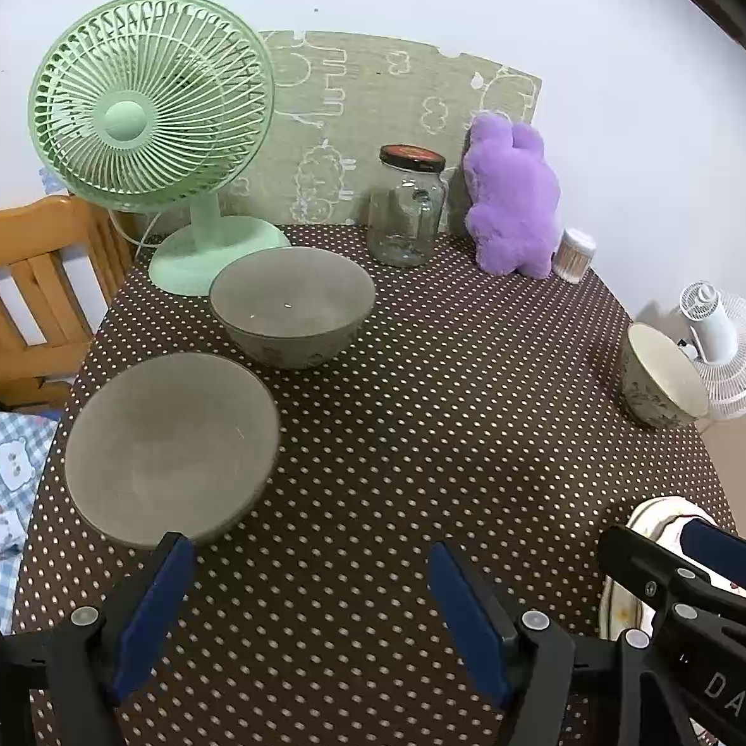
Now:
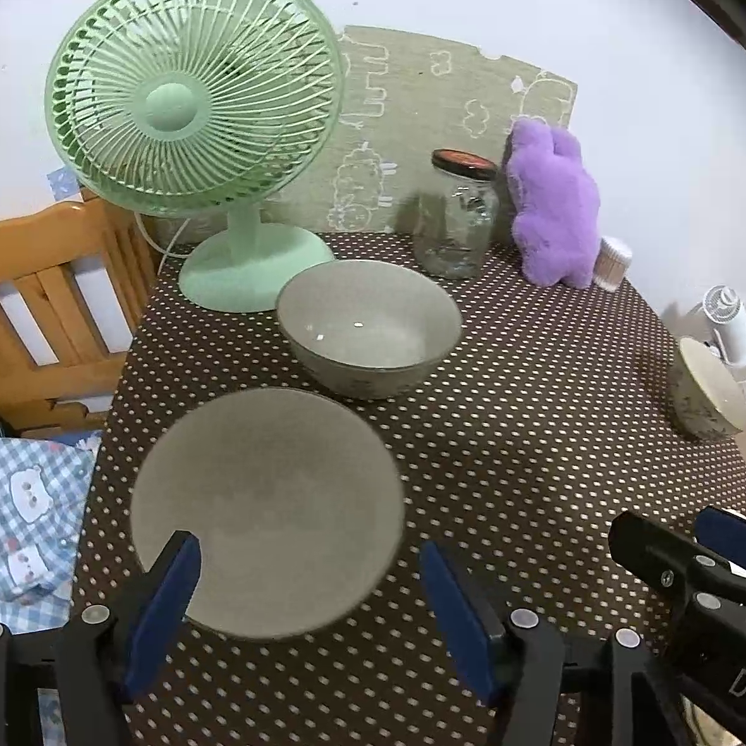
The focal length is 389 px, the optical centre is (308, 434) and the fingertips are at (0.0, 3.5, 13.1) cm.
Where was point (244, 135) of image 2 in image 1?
[188, 142]
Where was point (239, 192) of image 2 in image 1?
[191, 190]
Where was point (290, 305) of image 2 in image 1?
[223, 288]
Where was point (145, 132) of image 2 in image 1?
[106, 141]
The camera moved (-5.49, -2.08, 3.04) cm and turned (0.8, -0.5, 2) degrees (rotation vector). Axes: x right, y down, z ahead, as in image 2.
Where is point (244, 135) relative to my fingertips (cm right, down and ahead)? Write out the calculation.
Match in image 1: (188, 142)
Lens distortion: too large to triangulate
Estimated depth ≈ 18.8 cm
Right of the camera ≈ -4.0 cm
Down from the camera ≈ -18.7 cm
From the fingertips = (right, down, depth) - fingertips = (-4.0, -18.7, 18.8) - (0.0, 3.5, 13.1) = (-4.0, -22.2, 5.7) cm
Would closing now pinch that exact spot? no
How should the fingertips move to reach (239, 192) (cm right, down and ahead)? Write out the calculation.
Match in image 1: (191, 190)
Lens distortion: too large to triangulate
Estimated depth ≈ 24.2 cm
Right of the camera ≈ -5.1 cm
Down from the camera ≈ -17.8 cm
From the fingertips = (right, down, depth) - fingertips = (-5.1, -17.8, 24.2) - (0.0, 3.5, 13.1) = (-5.1, -21.3, 11.1) cm
Would closing now pinch that exact spot? no
